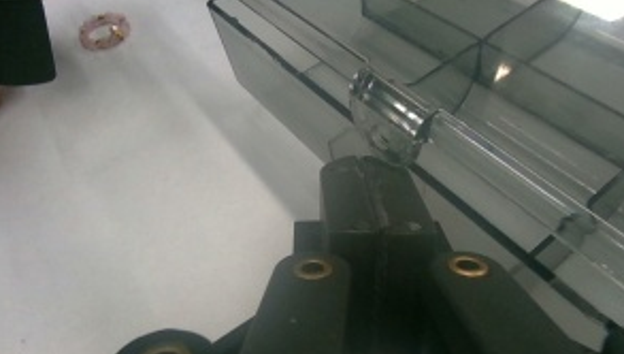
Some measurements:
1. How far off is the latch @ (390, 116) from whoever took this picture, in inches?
Roughly 3.6 in
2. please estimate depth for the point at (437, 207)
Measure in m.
Roughly 0.086 m
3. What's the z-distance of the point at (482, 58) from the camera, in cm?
Roughly 14.7 cm
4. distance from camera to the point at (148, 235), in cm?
Roughly 15.4 cm
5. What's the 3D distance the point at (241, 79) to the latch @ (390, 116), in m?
Roughly 0.090 m
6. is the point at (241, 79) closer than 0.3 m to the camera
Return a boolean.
True
